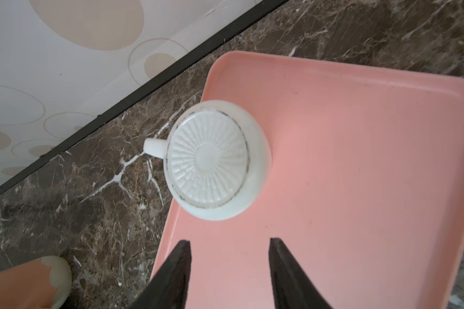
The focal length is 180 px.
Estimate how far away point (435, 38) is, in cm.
16.9
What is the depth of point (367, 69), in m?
0.176
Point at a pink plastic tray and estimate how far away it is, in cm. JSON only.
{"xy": [379, 138], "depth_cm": 17.5}
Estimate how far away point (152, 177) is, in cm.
27.2
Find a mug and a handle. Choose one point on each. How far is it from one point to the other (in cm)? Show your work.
Mug: pixel (214, 152), depth ≈ 14.0 cm
Handle: pixel (155, 145), depth ≈ 17.2 cm
Gap across the image ≈ 5.9 cm
Depth gap = 17.2 - 14.0 = 3.2 cm
Distance = √(gap across the image² + depth gap²) = √(5.9² + 3.2²) = 6.7 cm
